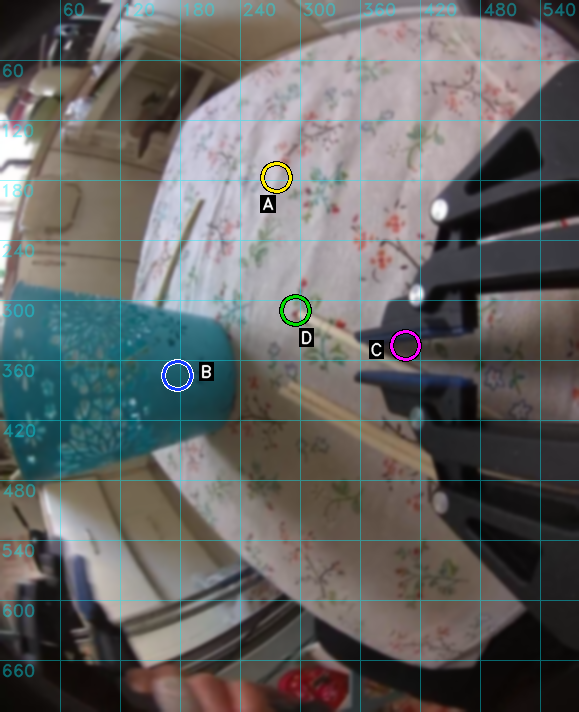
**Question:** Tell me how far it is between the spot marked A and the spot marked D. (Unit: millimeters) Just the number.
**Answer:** 103

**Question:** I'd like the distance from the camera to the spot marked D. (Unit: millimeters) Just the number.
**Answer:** 158

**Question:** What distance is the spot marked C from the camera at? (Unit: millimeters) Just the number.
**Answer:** 117

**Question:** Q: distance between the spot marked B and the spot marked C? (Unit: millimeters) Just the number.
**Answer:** 129

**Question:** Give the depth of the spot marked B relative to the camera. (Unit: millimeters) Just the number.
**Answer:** 156

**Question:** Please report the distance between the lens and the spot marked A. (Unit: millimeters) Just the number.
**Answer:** 165

